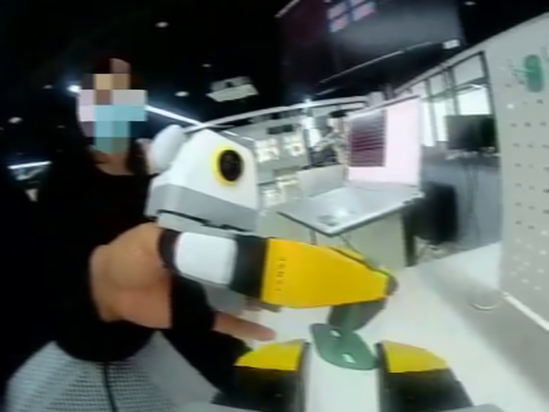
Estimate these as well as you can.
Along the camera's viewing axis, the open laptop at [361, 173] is 793 mm out.
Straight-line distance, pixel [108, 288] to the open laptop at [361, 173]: 742 mm.
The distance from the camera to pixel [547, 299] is 199 mm.
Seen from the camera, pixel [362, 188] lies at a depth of 786 mm.
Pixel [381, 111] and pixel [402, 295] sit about 509 mm from each other.
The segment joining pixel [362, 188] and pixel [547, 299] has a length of 613 mm.
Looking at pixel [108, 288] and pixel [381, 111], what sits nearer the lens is pixel [108, 288].
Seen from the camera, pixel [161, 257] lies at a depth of 154 mm.
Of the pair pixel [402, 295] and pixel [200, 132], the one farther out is pixel [402, 295].
